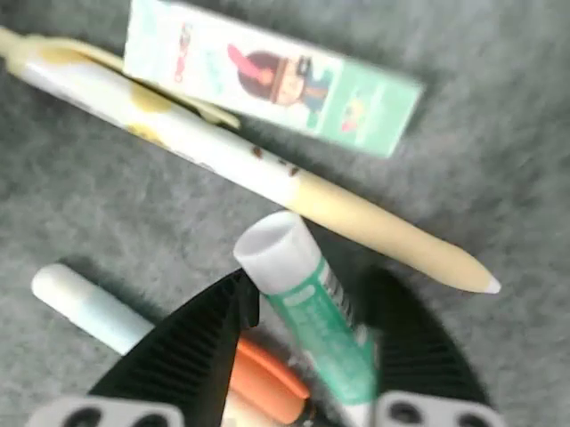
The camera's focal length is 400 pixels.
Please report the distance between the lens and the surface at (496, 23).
9.4 centimeters
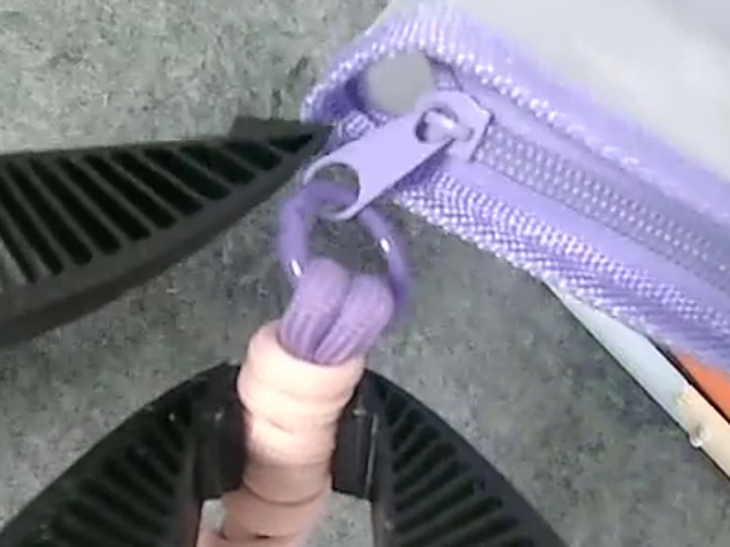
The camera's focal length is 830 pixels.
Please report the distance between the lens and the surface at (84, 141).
27.3 centimeters
